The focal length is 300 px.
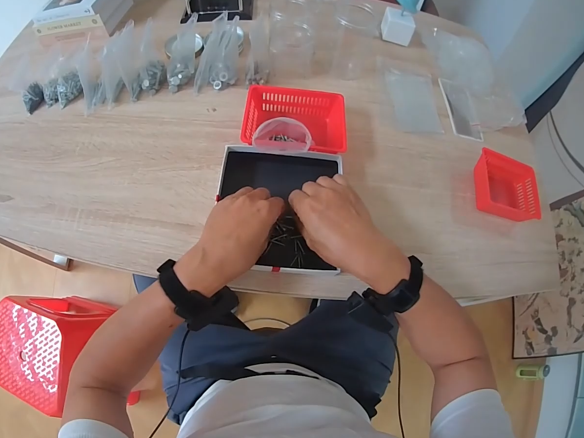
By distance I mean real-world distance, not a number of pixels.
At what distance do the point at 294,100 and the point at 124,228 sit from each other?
1.135 ft

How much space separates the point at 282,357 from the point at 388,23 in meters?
0.72

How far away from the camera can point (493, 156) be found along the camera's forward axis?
1.484ft

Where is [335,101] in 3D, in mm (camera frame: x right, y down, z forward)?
(74, -190, 463)

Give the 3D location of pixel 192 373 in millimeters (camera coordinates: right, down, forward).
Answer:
(-172, 286, 476)

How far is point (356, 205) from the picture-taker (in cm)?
35.6

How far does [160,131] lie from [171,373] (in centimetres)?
45.6

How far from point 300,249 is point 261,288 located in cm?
7.7

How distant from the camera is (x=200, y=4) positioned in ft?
1.93

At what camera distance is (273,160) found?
0.44 metres

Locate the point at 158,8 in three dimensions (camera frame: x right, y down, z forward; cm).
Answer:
(-33.6, -55.2, 58.5)

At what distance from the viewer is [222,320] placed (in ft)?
1.70

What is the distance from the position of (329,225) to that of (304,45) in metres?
0.39

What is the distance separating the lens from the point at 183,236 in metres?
0.42

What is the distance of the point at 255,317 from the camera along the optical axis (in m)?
1.05

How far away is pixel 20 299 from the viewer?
0.59m

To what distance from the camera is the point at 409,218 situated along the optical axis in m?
0.46

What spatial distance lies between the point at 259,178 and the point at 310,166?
0.261ft
